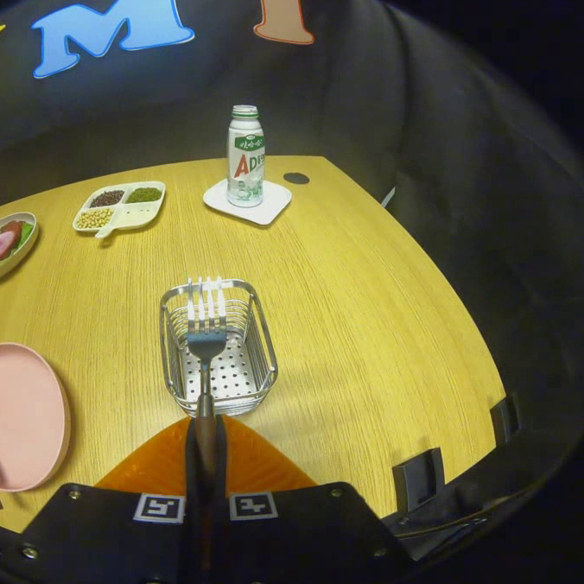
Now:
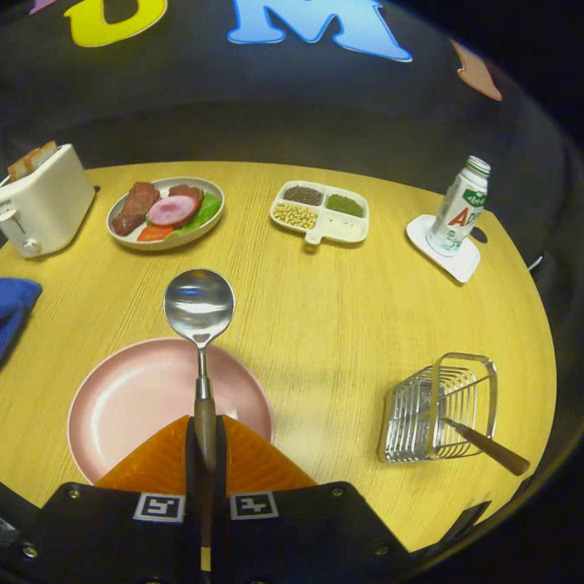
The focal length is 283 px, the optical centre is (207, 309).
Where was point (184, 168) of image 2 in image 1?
[15, 206]
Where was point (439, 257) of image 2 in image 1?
[239, 210]
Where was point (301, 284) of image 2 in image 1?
[96, 275]
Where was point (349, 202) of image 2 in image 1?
[148, 191]
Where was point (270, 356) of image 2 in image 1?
[70, 343]
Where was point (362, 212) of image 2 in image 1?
[159, 195]
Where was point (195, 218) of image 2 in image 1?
[15, 247]
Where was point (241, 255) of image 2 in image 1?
[50, 267]
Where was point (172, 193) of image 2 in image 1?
[1, 231]
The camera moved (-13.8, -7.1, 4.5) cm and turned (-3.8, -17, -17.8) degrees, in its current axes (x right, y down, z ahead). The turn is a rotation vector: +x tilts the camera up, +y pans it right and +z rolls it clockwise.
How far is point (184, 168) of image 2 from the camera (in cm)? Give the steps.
Same point in image 1: (15, 206)
Lens distortion: too large to triangulate
Estimated depth: about 59.9 cm
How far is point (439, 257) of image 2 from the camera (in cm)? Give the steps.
Same point in image 1: (239, 210)
Lens distortion: too large to triangulate
Estimated depth: about 32.8 cm
